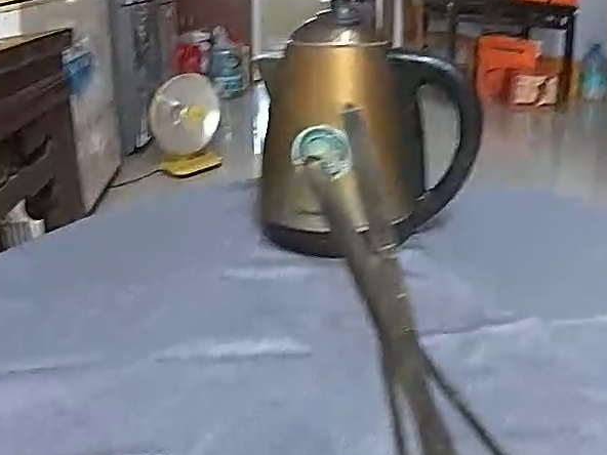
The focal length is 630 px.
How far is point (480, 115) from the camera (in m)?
0.56
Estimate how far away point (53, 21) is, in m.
1.66
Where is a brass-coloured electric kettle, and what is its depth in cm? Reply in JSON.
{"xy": [332, 64], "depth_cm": 52.1}
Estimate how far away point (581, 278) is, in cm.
56.3
